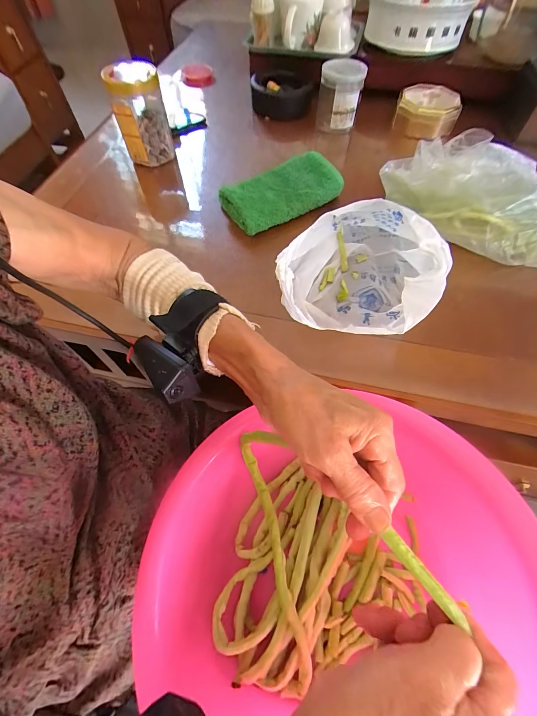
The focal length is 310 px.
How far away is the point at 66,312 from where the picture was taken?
1.349ft

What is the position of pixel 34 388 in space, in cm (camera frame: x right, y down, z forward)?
(-16.2, 2.1, 21.4)

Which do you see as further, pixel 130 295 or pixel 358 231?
pixel 358 231

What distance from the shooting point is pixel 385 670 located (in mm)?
149

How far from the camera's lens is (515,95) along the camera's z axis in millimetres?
671

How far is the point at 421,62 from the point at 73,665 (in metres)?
1.131

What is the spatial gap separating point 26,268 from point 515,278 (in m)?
0.605

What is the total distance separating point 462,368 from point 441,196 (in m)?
0.267

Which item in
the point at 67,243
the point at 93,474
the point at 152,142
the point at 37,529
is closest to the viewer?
the point at 37,529

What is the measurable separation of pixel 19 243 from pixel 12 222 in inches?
0.49

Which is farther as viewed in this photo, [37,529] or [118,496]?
[118,496]

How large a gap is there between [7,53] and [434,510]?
1.829 m

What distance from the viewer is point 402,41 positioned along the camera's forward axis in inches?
26.51

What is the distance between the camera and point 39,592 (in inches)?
9.05

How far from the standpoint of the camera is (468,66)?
2.261 ft

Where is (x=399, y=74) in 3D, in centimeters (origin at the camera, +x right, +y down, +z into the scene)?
(29.4, -63.6, 69.4)

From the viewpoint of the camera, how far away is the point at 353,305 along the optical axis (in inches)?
16.73

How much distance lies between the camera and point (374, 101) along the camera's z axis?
0.744 m

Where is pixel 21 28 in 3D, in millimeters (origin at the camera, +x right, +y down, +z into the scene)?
(-859, -1142, 1074)

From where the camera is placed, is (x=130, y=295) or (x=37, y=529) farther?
(x=130, y=295)

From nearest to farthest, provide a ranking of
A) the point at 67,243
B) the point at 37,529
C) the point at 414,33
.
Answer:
the point at 37,529 → the point at 67,243 → the point at 414,33

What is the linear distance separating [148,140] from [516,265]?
0.649 metres

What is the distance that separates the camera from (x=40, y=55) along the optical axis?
44.17 inches
